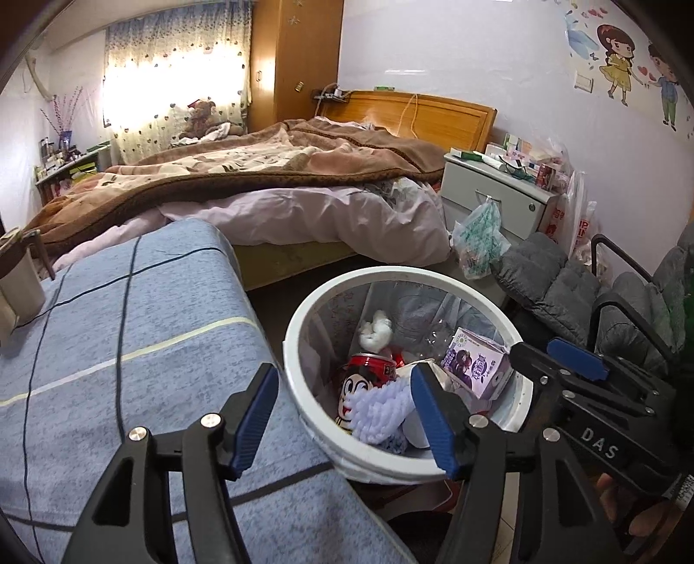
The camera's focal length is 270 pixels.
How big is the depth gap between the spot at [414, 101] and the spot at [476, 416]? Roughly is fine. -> 1073 millimetres
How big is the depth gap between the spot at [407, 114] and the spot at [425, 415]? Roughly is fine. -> 1127 millimetres
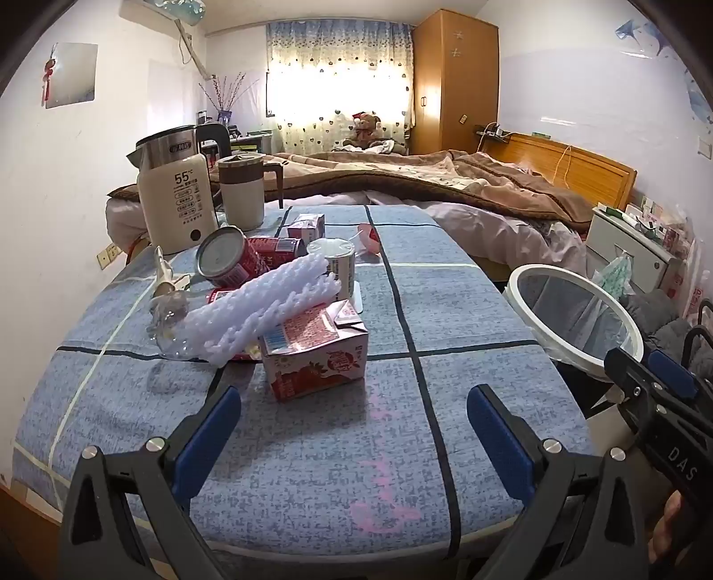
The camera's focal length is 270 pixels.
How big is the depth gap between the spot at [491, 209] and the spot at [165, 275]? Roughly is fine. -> 503 millimetres
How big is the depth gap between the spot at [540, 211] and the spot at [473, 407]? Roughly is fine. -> 677 millimetres
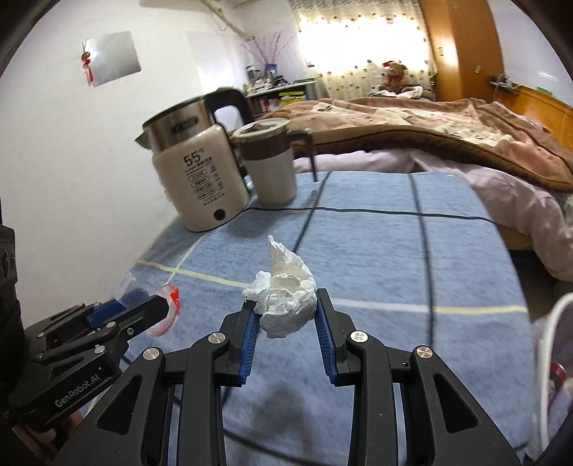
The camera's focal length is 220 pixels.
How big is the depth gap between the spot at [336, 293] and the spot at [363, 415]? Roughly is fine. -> 171 millimetres
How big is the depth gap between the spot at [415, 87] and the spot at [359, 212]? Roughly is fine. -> 1289 millimetres
